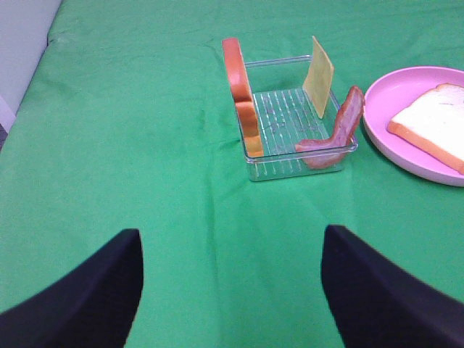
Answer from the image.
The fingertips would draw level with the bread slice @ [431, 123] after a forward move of 33.7 centimeters.
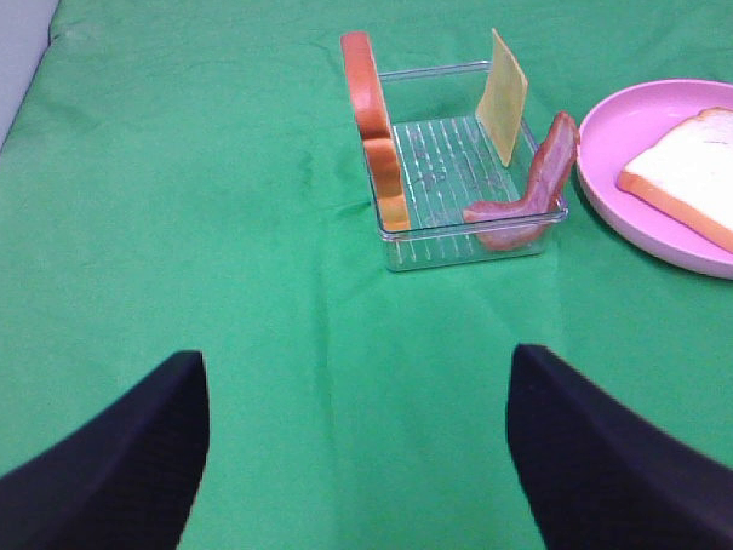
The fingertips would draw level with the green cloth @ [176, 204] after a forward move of 37.8 centimeters.
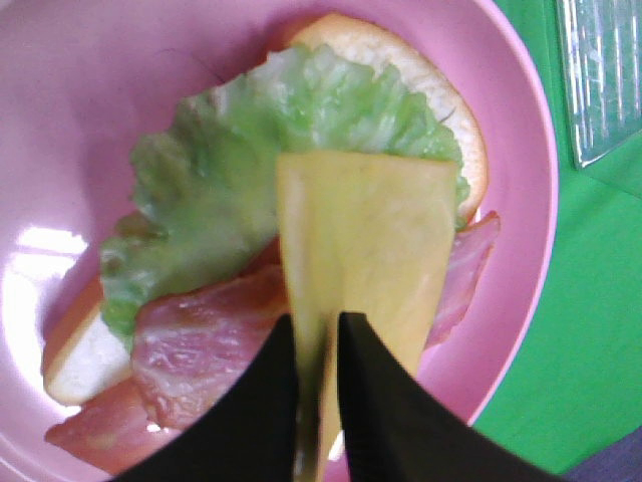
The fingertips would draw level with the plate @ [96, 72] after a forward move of 2.6 centimeters.
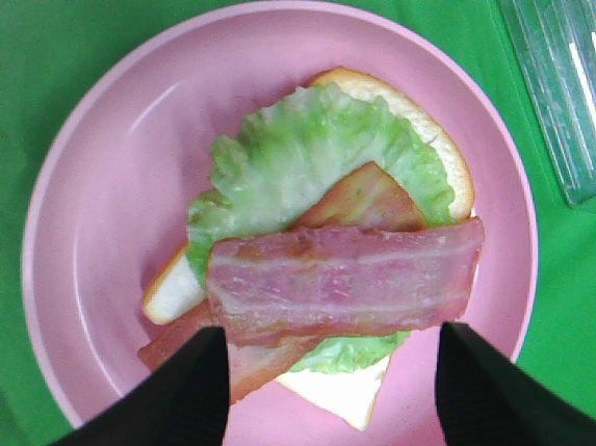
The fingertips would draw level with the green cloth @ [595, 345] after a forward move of 14.8 centimeters.
